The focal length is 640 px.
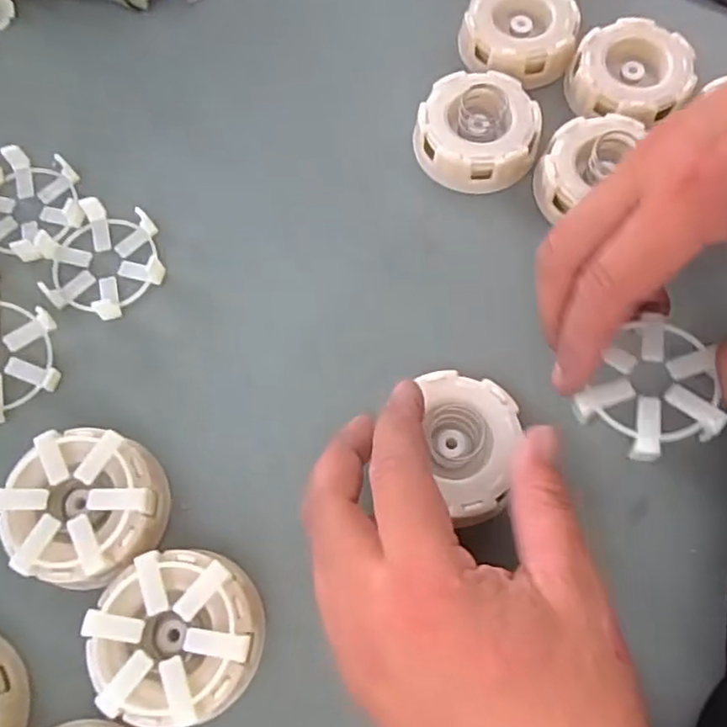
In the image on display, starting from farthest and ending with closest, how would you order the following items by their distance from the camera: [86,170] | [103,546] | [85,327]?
[86,170], [85,327], [103,546]

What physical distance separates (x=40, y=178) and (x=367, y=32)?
0.197m

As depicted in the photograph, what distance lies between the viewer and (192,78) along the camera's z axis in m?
0.356

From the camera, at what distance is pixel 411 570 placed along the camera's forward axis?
19.5cm

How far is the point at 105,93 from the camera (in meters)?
0.354

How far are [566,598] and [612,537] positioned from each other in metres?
0.083

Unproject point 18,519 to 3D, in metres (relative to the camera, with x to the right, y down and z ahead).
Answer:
(-0.134, 0.060, 0.248)

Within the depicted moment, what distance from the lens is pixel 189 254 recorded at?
31.7 cm

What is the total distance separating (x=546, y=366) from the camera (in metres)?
0.295

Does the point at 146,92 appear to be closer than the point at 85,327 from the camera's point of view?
No

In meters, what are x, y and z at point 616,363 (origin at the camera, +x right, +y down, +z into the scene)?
(0.104, 0.000, 0.262)

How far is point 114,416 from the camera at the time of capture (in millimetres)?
288

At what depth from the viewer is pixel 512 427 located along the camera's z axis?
10.44 inches

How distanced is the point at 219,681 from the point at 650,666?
6.43 inches

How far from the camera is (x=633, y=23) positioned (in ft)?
1.107

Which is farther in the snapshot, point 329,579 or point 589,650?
point 329,579

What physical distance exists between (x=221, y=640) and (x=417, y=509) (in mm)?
91

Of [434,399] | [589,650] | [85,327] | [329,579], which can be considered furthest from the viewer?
[85,327]

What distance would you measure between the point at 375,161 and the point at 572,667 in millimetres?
253

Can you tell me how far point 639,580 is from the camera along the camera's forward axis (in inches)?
10.35

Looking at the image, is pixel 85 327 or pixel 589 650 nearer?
pixel 589 650

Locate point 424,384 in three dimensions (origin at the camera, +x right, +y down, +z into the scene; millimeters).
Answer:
(26, 9, 273)

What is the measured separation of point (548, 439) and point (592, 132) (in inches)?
6.67
